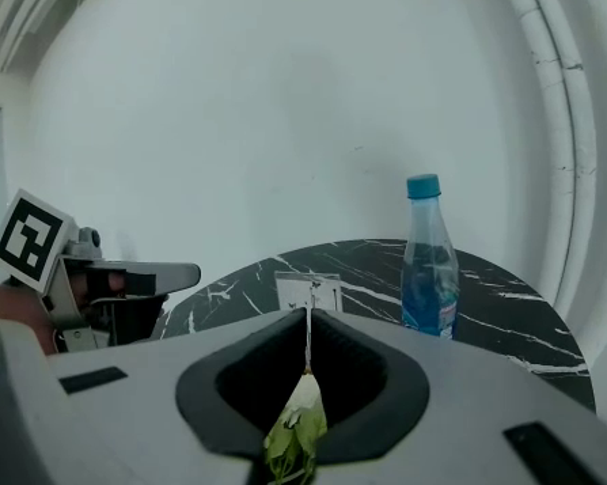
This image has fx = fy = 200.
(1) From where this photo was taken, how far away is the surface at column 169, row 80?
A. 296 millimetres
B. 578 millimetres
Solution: B.
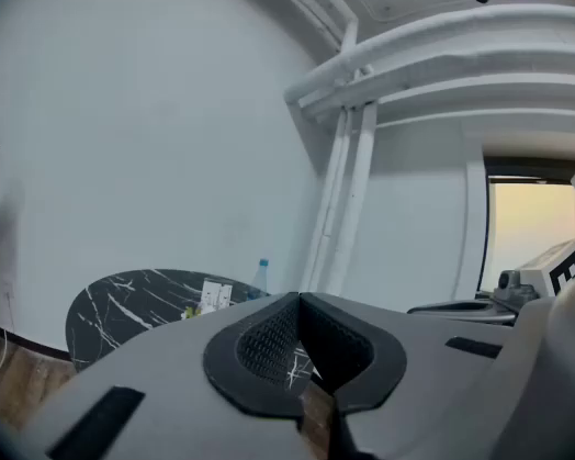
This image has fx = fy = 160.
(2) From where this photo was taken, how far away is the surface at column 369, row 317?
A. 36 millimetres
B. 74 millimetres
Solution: B.
